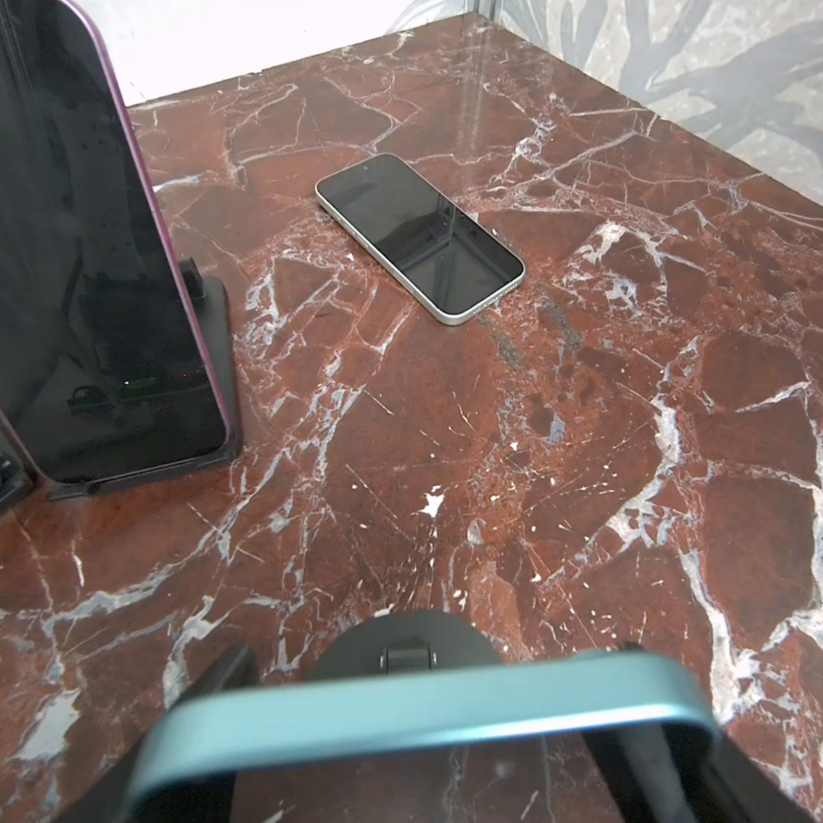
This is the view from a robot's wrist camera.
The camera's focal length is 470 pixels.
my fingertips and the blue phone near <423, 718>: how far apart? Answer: 48 millimetres
